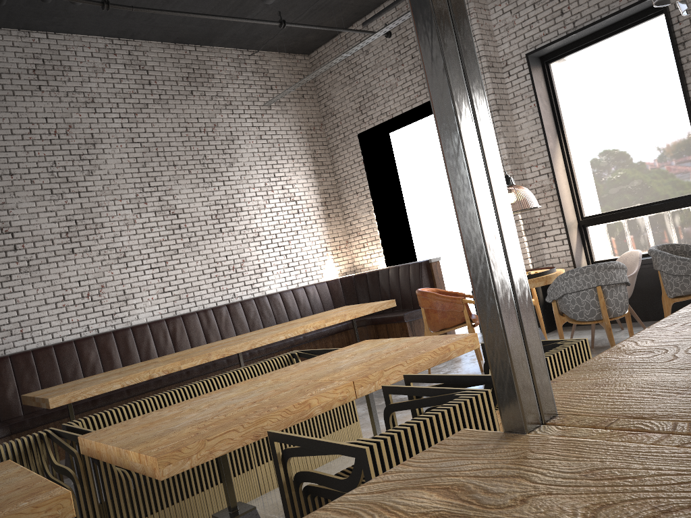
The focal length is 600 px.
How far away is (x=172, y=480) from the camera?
3.48 metres

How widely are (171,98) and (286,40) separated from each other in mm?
2140

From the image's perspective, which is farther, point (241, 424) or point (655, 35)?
point (655, 35)

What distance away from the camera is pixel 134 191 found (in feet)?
26.1

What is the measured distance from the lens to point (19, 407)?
6219mm

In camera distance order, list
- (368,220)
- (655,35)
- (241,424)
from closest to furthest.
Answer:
1. (241,424)
2. (655,35)
3. (368,220)

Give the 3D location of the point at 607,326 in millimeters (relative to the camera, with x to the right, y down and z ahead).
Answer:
(2057, 628, 4695)

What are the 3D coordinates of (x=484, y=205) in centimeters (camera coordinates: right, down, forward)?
(19, -6, 82)

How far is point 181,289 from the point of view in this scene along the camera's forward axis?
8.16m

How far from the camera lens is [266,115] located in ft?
31.3

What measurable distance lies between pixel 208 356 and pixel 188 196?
3255 millimetres

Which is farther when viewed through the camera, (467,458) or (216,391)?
(216,391)

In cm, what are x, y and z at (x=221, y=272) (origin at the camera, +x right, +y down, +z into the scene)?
(-178, 37, 858)

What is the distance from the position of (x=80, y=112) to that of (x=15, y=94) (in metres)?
0.75

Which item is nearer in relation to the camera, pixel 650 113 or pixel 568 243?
pixel 650 113

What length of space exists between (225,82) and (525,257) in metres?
5.17

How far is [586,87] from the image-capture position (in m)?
7.09

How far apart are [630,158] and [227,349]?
4.96 meters

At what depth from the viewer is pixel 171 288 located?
807 centimetres

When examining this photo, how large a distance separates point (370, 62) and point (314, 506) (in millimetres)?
7850

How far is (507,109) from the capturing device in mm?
7478

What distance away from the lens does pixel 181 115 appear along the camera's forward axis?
8.59 metres

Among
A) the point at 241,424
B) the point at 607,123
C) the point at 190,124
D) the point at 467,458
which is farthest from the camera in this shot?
the point at 190,124
